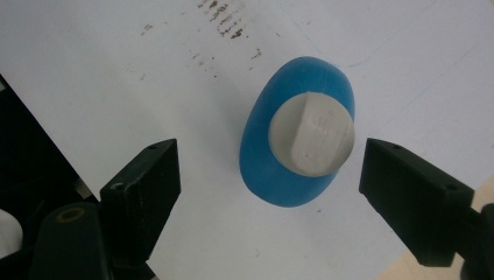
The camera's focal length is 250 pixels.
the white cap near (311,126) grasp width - 0.032m
